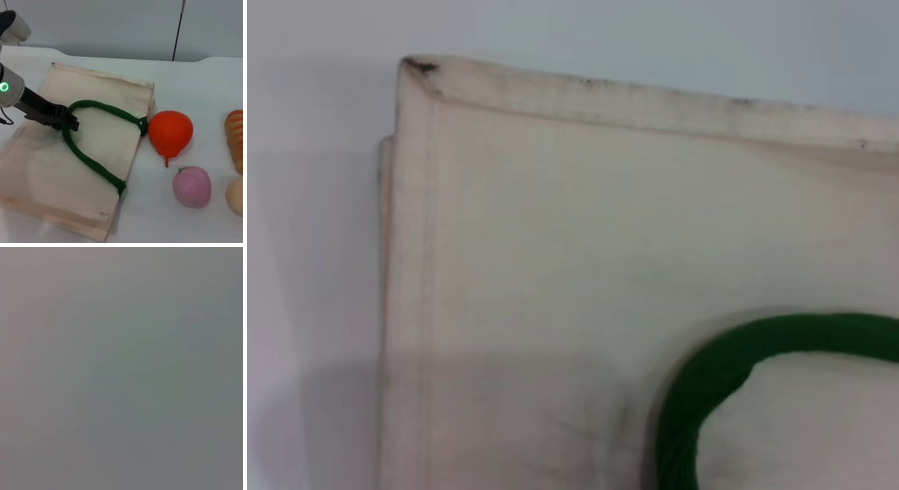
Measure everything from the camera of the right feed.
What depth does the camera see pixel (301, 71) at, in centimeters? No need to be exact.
Approximately 20 cm.
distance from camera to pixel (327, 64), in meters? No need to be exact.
Around 0.21 m.
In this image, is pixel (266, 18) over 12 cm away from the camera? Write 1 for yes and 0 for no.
1
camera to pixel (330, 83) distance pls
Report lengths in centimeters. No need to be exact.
20 cm or so.
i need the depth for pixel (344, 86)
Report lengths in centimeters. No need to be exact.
It's about 21 cm away.
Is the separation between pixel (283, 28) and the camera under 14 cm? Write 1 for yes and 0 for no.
0
